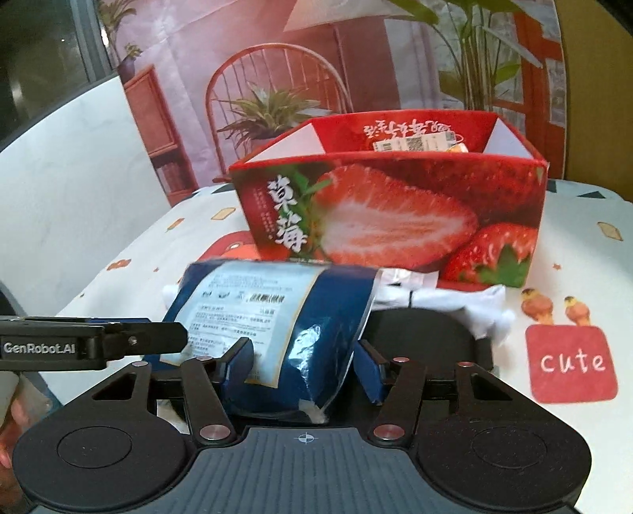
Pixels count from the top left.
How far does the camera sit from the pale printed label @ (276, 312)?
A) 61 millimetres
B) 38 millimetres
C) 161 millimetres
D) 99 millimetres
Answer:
C) 161 millimetres
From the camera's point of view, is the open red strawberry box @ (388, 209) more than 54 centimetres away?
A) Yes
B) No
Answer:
B) No
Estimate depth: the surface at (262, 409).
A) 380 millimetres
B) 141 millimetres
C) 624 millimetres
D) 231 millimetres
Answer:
B) 141 millimetres
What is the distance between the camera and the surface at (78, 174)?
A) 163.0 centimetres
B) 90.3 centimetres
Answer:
B) 90.3 centimetres
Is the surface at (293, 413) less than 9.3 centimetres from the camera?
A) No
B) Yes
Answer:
A) No
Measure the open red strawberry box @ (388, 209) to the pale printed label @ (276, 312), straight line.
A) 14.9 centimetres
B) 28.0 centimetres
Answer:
A) 14.9 centimetres
